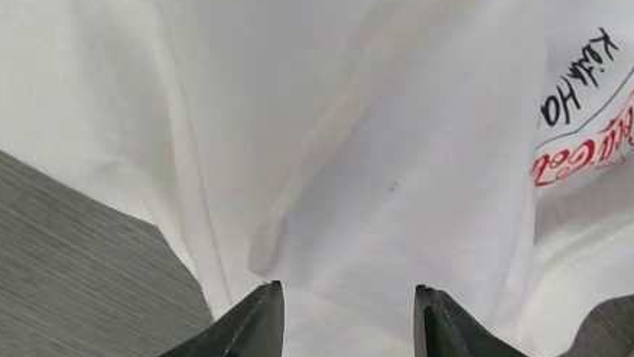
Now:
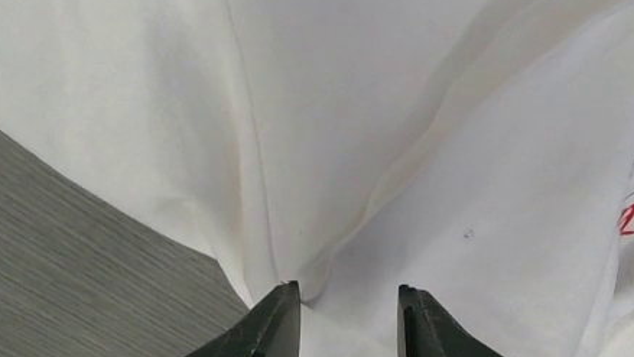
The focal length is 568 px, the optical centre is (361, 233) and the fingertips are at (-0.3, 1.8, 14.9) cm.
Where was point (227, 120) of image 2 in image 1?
[155, 84]
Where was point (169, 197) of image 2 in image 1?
[103, 161]
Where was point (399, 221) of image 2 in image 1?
[329, 179]
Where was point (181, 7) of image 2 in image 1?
out of view
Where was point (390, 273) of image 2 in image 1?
[325, 228]
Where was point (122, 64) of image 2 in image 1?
[42, 30]
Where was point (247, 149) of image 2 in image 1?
[177, 111]
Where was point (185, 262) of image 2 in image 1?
[120, 231]
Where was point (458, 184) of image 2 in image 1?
[379, 139]
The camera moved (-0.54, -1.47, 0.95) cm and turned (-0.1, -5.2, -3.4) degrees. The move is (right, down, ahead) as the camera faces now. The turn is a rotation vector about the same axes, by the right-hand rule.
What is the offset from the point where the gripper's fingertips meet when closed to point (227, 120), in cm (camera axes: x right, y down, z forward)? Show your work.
In image 1: (155, 84)
Lens distortion: small
Without the rotation = (155, 84) rotated by (0.1, 5.2, 3.4) degrees = (220, 77)
Disparity in y = 77 - 120 = -43 px
Pixels from centre = 77 - 233 = -156 px
Depth = (focal length × move down - pixels from centre × move ahead) / disparity = (568 × (-1.47) - (-156) × 0.95) / (-43) = (-834.96 - (-148.2)) / (-43) = -686.76 / (-43) = 16.0 cm
Right of the camera = (x - centre x) × depth / focal length = (227 - 361) × 16.0 / 568 = -3.8 cm
Down from the camera = (y - centre y) × depth / focal length = (120 - 233) × 16.0 / 568 = -3.2 cm
Offset = (right, down, depth) - fingertips = (-3.8, -3.2, 16.0) - (-0.3, 1.8, 14.9) = (-3.5, -5.0, 1.1) cm
Is that point where the fingertips would close? no
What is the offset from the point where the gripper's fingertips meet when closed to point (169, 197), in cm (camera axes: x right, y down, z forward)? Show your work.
In image 1: (103, 161)
Lens distortion: small
Without the rotation = (103, 161) rotated by (0.1, 5.2, 3.4) degrees = (167, 149)
Disparity in y = 149 - 197 = -48 px
Pixels from centre = 149 - 233 = -84 px
Depth = (focal length × move down - pixels from centre × move ahead) / disparity = (568 × (-1.47) - (-84) × 0.95) / (-48) = (-834.96 - (-79.8)) / (-48) = -755.16 / (-48) = 15.7 cm
Right of the camera = (x - centre x) × depth / focal length = (169 - 361) × 15.7 / 568 = -5.3 cm
Down from the camera = (y - centre y) × depth / focal length = (197 - 233) × 15.7 / 568 = -1.0 cm
Offset = (right, down, depth) - fingertips = (-5.3, -1.0, 15.7) - (-0.3, 1.8, 14.9) = (-5.0, -2.8, 0.8) cm
Is that point where the fingertips would close? no
